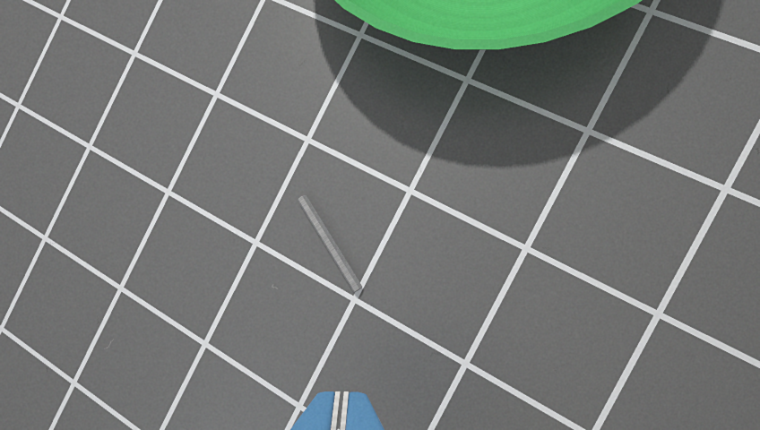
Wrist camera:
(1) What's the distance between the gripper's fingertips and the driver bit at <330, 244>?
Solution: 6.0 cm, roughly.
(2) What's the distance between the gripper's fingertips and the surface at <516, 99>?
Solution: 12.0 cm, roughly.
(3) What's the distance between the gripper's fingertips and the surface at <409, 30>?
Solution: 11.2 cm, roughly.
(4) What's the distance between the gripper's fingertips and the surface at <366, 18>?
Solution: 11.6 cm, roughly.
